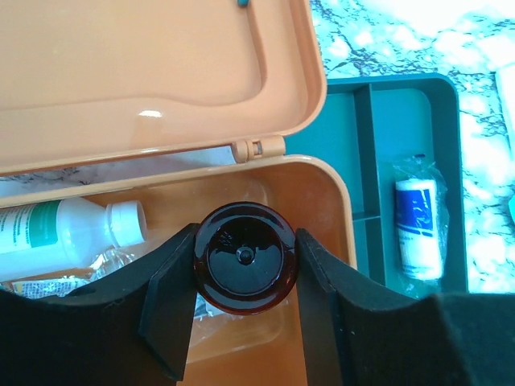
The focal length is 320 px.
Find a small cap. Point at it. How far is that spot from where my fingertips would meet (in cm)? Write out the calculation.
Where the fingertips would meet: pixel (246, 236), depth ≈ 14.9 cm
Small cap: pixel (127, 215), depth ≈ 19.8 cm
Ahead = object depth - fingertip depth = 19.8 - 14.9 = 4.9 cm
Right of the fingertips ≈ -7.7 cm
Down from the fingertips ≈ -0.7 cm
Total distance = √(ahead² + right² + down²) = √(4.9² + (-7.7)² + (-0.7)²) = 9.2 cm
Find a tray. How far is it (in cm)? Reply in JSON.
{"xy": [378, 121], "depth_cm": 26.9}
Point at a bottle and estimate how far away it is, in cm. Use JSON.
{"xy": [51, 236], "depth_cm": 18.1}
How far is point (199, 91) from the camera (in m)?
0.151
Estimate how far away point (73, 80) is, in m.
0.143
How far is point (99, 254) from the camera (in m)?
0.195
